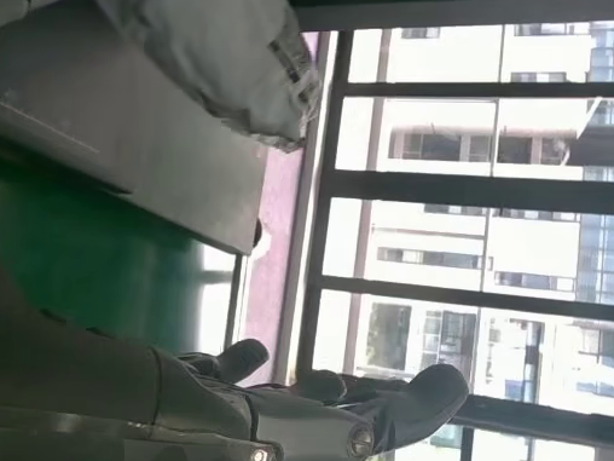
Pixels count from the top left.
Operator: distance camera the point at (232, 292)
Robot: Roughly 0.79 m.
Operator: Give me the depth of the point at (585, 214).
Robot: Roughly 2.47 m.
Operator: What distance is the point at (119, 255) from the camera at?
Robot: Roughly 0.55 m.
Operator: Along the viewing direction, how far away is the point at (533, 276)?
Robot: Roughly 2.51 m.
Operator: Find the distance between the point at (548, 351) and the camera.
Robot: Roughly 2.41 m.
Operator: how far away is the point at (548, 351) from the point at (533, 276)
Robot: Roughly 0.37 m.
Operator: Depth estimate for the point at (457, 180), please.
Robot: Roughly 2.74 m.
